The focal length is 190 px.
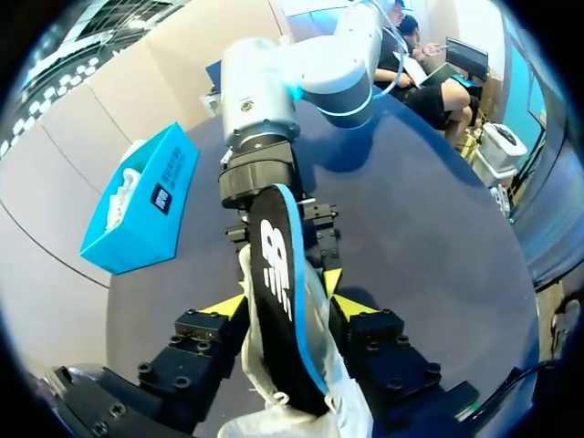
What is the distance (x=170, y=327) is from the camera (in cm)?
25.8

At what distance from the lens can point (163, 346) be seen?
239 millimetres

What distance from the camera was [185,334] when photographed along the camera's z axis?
0.233 feet

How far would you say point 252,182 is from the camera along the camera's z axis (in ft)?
0.507

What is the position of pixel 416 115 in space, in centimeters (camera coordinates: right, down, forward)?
(33.6, -28.8, 37.3)

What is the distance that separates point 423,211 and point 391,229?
0.067 meters

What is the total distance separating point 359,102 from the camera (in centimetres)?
22.2

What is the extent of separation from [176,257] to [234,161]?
0.856 ft

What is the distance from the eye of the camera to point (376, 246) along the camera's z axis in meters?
0.246

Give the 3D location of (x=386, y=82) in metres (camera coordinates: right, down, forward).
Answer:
(0.539, -0.790, 0.769)

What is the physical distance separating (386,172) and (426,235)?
134 mm

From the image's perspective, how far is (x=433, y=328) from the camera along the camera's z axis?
0.539 feet

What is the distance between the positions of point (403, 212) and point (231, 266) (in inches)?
11.14

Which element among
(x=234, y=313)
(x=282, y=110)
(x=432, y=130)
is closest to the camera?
(x=234, y=313)

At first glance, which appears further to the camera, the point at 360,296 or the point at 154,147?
the point at 154,147

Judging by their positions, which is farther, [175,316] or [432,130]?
[432,130]

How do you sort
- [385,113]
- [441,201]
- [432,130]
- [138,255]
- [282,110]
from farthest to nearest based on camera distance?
[385,113]
[432,130]
[138,255]
[441,201]
[282,110]

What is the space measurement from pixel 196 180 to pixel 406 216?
47.9 cm

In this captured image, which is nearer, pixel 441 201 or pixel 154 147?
pixel 441 201

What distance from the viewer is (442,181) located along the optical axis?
26.2cm

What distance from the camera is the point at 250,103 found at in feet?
0.601

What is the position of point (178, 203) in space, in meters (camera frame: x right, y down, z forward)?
(-0.258, -0.047, 0.391)

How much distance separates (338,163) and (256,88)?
0.697ft
